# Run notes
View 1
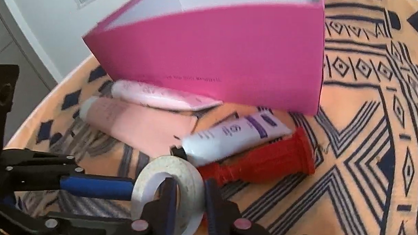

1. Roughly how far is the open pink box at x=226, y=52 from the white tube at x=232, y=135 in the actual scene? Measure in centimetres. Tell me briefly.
approx 6.9 centimetres
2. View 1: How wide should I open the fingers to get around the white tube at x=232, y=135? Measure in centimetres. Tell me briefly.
Close to 2.7 centimetres.
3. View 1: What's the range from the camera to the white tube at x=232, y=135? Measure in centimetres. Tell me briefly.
It's 15.9 centimetres away.
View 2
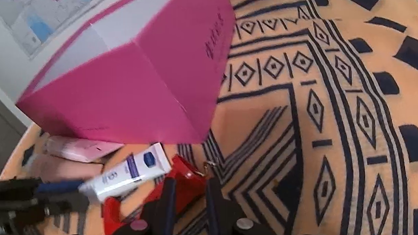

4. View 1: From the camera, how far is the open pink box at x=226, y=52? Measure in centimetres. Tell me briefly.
Its depth is about 16.6 centimetres.
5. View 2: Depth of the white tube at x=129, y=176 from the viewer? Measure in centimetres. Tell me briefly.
Approximately 17.4 centimetres.
